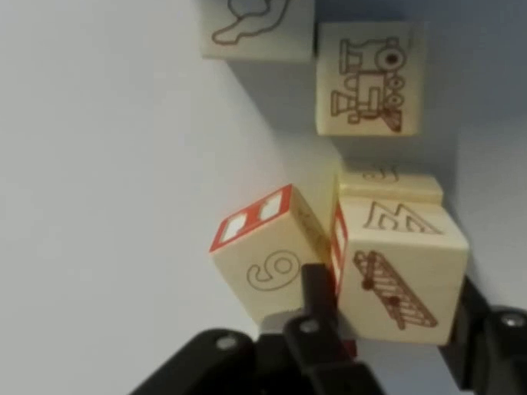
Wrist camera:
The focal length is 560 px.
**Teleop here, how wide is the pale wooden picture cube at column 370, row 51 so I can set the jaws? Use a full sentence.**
To fit around the pale wooden picture cube at column 370, row 51, the fingers should spread 2.9 cm.

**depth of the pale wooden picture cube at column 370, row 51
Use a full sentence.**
From where the picture was taken, the pale wooden picture cube at column 370, row 51 is about 15.0 cm away.

